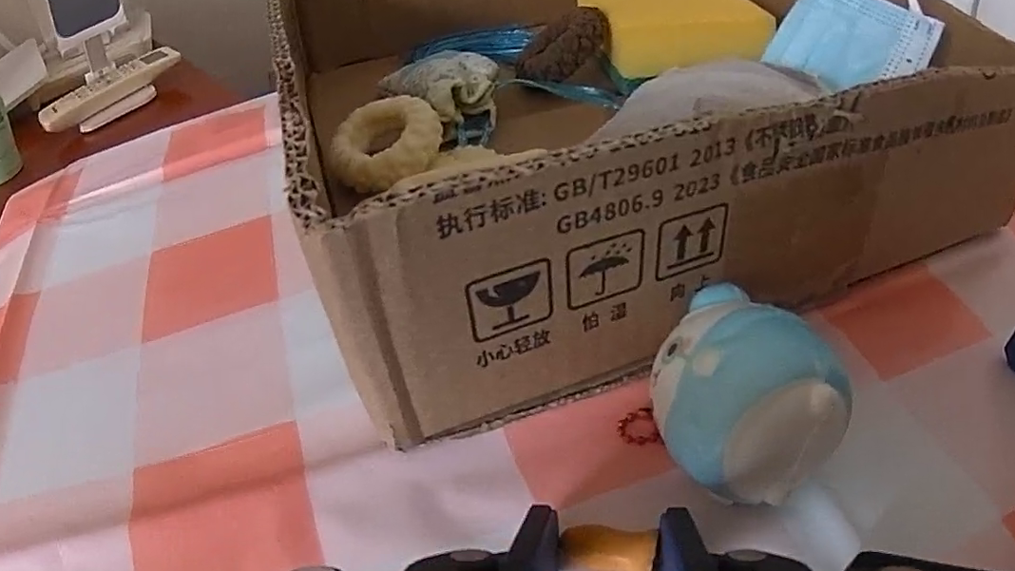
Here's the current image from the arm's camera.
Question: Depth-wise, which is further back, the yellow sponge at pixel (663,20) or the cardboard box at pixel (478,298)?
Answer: the yellow sponge

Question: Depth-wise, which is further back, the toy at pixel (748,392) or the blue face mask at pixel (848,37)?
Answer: the blue face mask

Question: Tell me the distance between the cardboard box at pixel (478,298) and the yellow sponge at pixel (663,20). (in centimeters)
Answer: approximately 18.4 cm

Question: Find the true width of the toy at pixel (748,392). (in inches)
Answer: approximately 1.8 in

